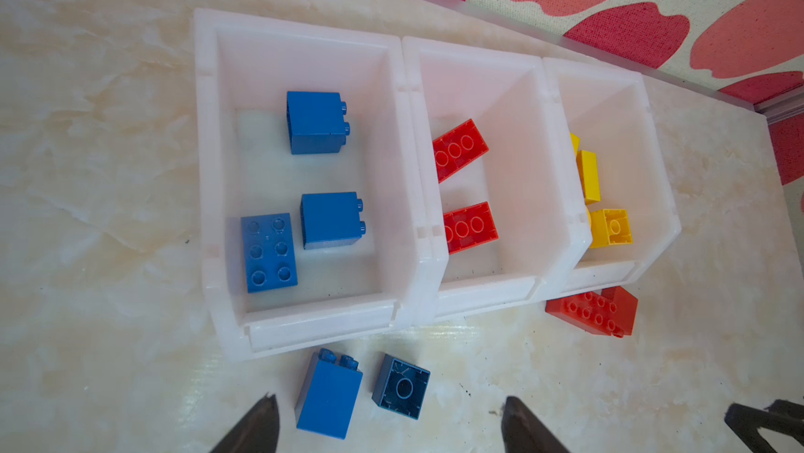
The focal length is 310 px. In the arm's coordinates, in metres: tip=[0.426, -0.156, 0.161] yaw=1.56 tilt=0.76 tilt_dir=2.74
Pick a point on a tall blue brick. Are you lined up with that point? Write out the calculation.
Tall blue brick: pixel (330, 401)
Spot straight below the gripper: (331, 357)
Gap right in the picture ~ 0.000 m
Gap up in the picture ~ -0.024 m
Picture right, in the arm's axes = (cos(yaw), sin(yaw)) = (cos(1.56), sin(1.56)) = (0.011, 1.000)
Picture up, in the arm's axes = (-sin(yaw), cos(yaw)) = (-1.000, 0.011)
Move = gap right * picture right + gap up * picture up = 0.000 * (0.011, 1.000) + (-0.024) * (-1.000, 0.011) = (0.024, 0.000) m
New position = tip + move = (0.426, -0.156) + (0.024, 0.000) = (0.450, -0.156) m
Length of the move = sqrt(0.024**2 + 0.000**2) = 0.024 m
Lined up (within 0.02 m)? 0.024 >= 0.02, so no
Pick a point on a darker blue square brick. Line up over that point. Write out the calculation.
Darker blue square brick: pixel (402, 387)
Spot straight below the gripper: (331, 357)
Gap right in the picture ~ 0.055 m
Gap up in the picture ~ -0.023 m
Picture right, in the arm's axes = (cos(yaw), sin(yaw)) = (cos(1.56), sin(1.56)) = (0.011, 1.000)
Picture up, in the arm's axes = (-sin(yaw), cos(yaw)) = (-1.000, 0.011)
Move = gap right * picture right + gap up * picture up = 0.055 * (0.011, 1.000) + (-0.023) * (-1.000, 0.011) = (0.024, 0.055) m
New position = tip + move = (0.426, -0.156) + (0.024, 0.055) = (0.450, -0.101) m
Length of the move = sqrt(0.024**2 + 0.055**2) = 0.060 m
Already lined up (within 0.02 m)? 0.060 >= 0.02, so no
